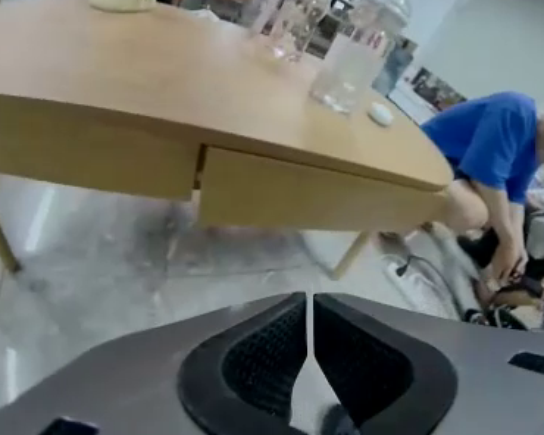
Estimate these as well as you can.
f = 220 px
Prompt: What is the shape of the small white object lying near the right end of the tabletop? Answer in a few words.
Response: rounded, roughly oval

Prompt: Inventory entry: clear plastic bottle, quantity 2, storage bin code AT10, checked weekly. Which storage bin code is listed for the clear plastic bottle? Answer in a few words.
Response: AT10

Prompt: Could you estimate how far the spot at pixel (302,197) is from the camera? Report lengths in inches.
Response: 9.4

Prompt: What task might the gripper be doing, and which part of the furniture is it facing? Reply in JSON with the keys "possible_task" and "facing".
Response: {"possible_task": "approaching the furniture, perhaps to open or close a drawer", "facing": "front edge"}

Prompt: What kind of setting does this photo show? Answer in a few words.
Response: an indoor room

